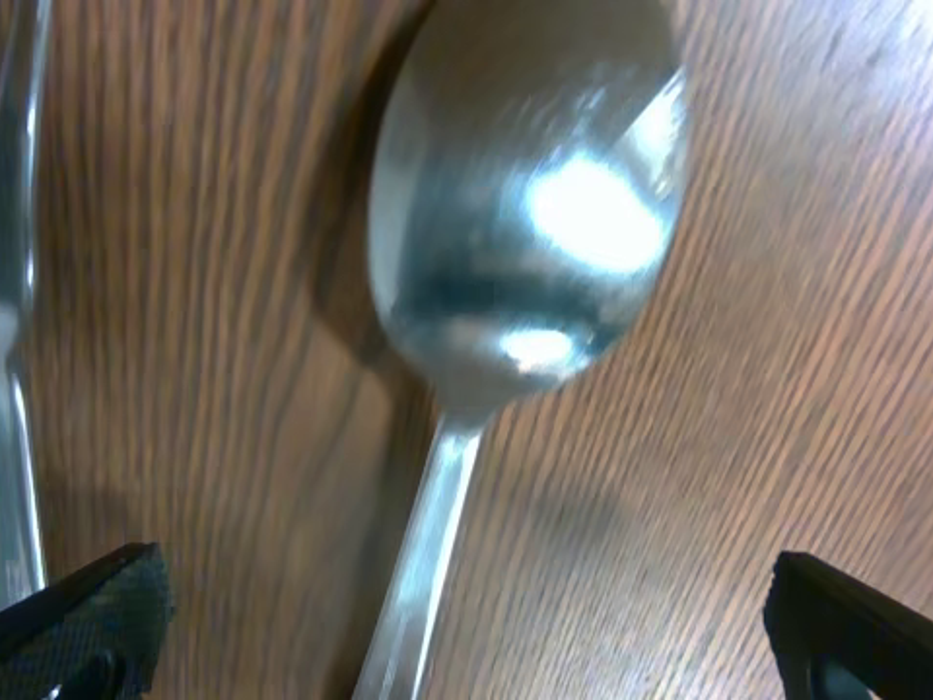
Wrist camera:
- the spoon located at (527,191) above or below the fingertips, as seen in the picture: above
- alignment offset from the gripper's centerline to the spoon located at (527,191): right: 0.9 centimeters / up: 5.5 centimeters
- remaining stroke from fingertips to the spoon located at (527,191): 1.2 centimeters
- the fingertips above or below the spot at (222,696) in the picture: above
